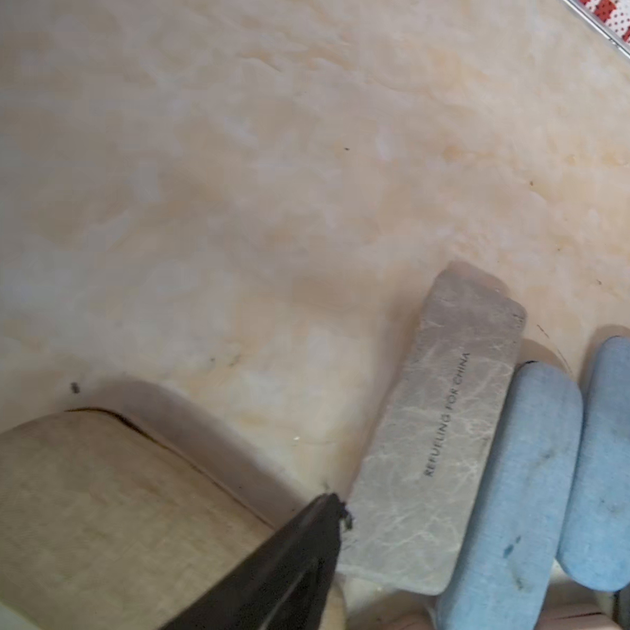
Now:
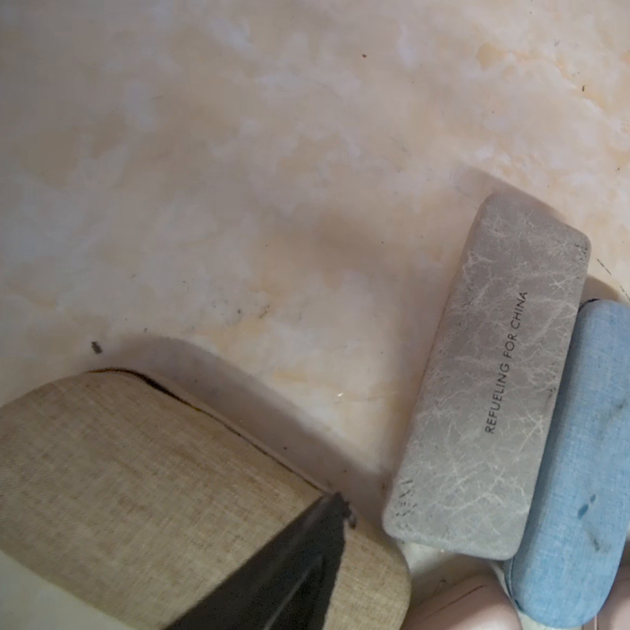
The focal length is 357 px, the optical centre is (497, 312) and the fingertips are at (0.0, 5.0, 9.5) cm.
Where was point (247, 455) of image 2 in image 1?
[206, 491]
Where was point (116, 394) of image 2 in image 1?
[93, 431]
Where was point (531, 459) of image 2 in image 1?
[464, 501]
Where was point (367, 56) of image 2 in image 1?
[349, 149]
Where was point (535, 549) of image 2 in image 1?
[462, 586]
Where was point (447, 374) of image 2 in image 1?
[394, 422]
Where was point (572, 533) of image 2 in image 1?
[497, 572]
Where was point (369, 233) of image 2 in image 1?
[337, 296]
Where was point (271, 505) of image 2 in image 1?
[224, 537]
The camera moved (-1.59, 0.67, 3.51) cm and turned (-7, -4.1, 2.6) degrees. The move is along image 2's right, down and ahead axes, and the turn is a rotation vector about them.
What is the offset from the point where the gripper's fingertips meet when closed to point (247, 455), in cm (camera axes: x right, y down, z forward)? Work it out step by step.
Match in image 1: (206, 491)
Lens distortion: small, but non-square pixels can throw off triangulation
Depth by eye: about 14.0 cm
Right of the camera: about -9.9 cm
Down from the camera: about 5.3 cm
From the fingertips = (right, down, depth) - fingertips = (-9.9, 5.3, 14.0) - (0.0, 5.0, 9.5) = (-9.9, 0.3, 4.5) cm
Would the fingertips close on that exact spot? no
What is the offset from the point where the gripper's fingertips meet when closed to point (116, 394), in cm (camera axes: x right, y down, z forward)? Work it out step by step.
Match in image 1: (93, 431)
Lens distortion: small
Without the rotation = (93, 431) rotated by (7, 4.1, -2.6) degrees = (163, 393)
Parallax in x = 163 - 116 = 47 px
Pixels from centre = 163 - 497 = -334 px
Depth = (focal length * move right - pixels from centre * move ahead) / parallax = (357 * (-1.59) - (-334) * 3.51) / 47 = (-567.63 - (-1172.34)) / 47 = 604.71 / 47 = 12.9 cm
Right of the camera: about -13.9 cm
Down from the camera: about 2.8 cm
From the fingertips = (right, down, depth) - fingertips = (-13.9, 2.8, 12.9) - (0.0, 5.0, 9.5) = (-13.9, -2.2, 3.4) cm
Would the fingertips close on that exact spot? no
